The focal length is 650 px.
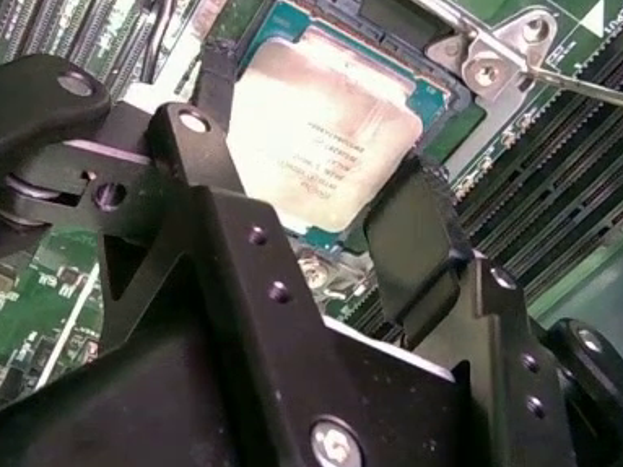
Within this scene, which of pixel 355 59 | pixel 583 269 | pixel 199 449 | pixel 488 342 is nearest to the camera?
pixel 199 449

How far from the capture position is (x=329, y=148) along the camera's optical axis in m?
0.149

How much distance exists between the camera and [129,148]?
10.4 cm

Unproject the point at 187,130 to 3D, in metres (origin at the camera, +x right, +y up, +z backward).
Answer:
(-0.020, 0.017, -0.103)

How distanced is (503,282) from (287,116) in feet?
0.194

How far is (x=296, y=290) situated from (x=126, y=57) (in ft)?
0.290

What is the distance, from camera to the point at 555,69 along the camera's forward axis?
0.148m

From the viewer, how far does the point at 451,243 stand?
125mm

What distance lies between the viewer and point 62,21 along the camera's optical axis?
0.137 m

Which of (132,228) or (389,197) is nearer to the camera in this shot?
(132,228)

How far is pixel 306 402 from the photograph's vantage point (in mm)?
67

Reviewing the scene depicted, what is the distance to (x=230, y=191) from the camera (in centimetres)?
9.5

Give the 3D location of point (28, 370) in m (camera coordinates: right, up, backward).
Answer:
(-0.094, -0.045, -0.211)

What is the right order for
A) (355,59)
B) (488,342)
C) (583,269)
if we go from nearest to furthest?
1. (488,342)
2. (355,59)
3. (583,269)

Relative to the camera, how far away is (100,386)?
0.208 ft

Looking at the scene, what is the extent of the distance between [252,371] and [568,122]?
11.8cm

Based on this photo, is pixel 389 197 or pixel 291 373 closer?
pixel 291 373

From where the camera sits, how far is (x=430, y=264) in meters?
0.126

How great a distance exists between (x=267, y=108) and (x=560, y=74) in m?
0.062

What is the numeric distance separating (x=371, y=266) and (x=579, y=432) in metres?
0.080

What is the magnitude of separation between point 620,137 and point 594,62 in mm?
21

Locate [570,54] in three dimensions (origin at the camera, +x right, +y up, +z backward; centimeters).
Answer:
(5.8, 4.0, -14.6)

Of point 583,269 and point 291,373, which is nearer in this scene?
point 291,373
